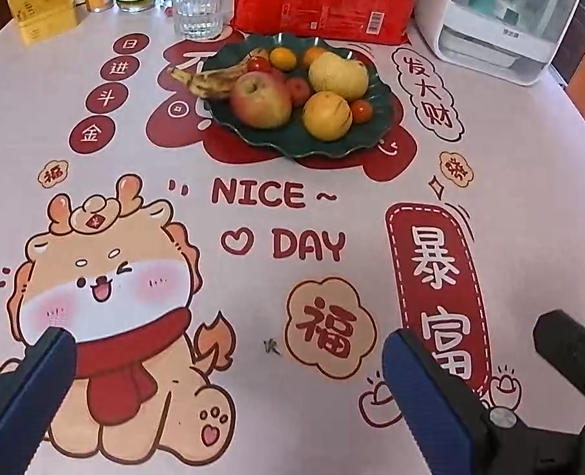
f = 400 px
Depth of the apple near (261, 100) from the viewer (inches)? 15.1 inches
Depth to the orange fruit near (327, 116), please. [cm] 39.5 centimeters
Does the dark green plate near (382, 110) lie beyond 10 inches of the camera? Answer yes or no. Yes
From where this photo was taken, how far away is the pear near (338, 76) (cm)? 42.8 centimeters
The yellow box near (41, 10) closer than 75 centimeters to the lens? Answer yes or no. Yes
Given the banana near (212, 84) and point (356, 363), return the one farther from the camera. The banana near (212, 84)
